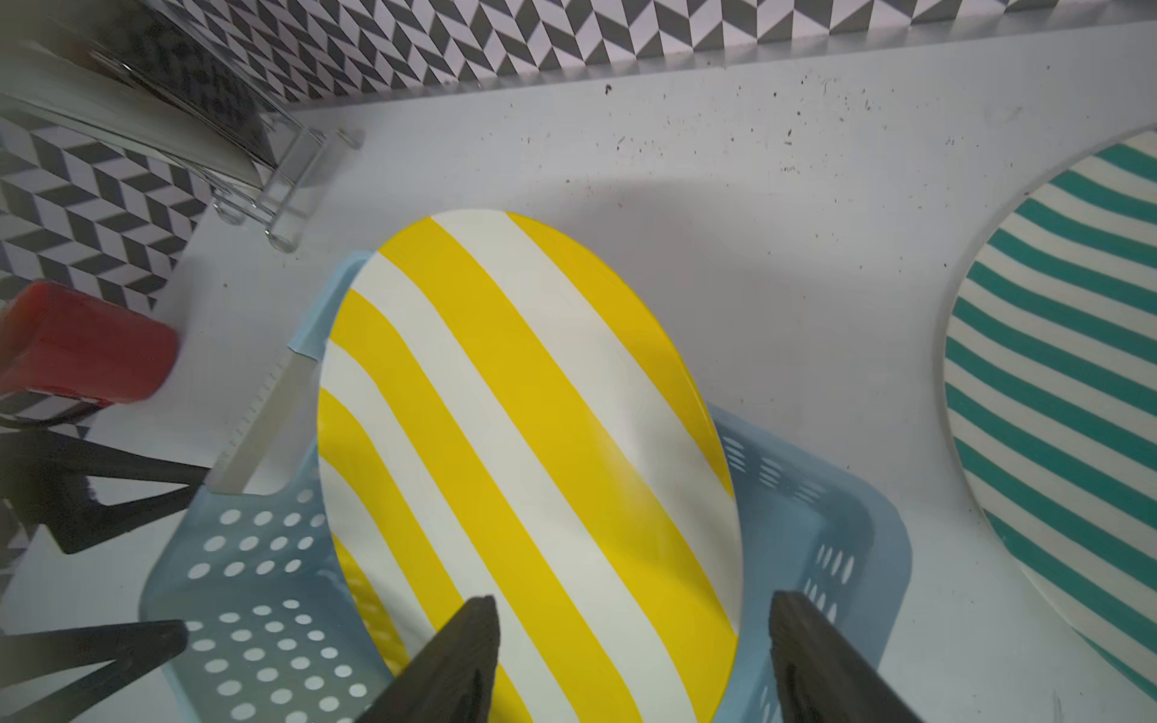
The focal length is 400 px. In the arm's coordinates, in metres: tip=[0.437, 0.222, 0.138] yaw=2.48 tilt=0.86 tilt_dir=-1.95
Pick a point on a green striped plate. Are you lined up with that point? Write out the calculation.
Green striped plate: pixel (1063, 406)
Spot straight below the gripper: (655, 581)
Error right in the image ≈ 0.173 m
Error up in the image ≈ 0.065 m
Image right, in the arm's axes = (cos(yaw), sin(yaw)) = (cos(2.48), sin(2.48)) = (-0.789, 0.614)
Image up, in the arm's axes = (-sin(yaw), cos(yaw)) = (-0.614, -0.789)
Move = error right × image right + error up × image up = 0.173 × (-0.789, 0.614) + 0.065 × (-0.614, -0.789) = (-0.176, 0.055) m
Goal = tip + move = (0.437, 0.222) + (-0.176, 0.055) = (0.261, 0.277) m
Distance to move = √((-0.176)² + 0.055²) = 0.184 m
Lined up (within 0.02 m)? 0.184 ≥ 0.02, so no
